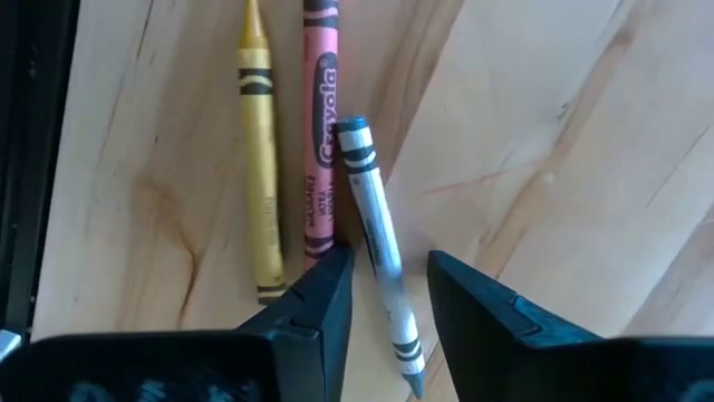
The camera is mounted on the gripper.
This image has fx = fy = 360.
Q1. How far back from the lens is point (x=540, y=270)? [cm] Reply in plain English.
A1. Somewhere near 10.0 centimeters.

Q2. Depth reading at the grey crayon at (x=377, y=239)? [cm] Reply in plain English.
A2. I'd say 9.2 centimeters.

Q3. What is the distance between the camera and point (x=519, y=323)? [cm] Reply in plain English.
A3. Around 6.5 centimeters.

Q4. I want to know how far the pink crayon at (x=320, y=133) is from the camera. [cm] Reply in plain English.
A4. The camera is 8.5 centimeters from the pink crayon at (x=320, y=133).

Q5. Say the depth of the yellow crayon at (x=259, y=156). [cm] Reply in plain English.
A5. Looks like 8.6 centimeters.

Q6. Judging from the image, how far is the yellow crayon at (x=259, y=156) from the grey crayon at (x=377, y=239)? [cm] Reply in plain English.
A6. Estimated: 3.5 centimeters.

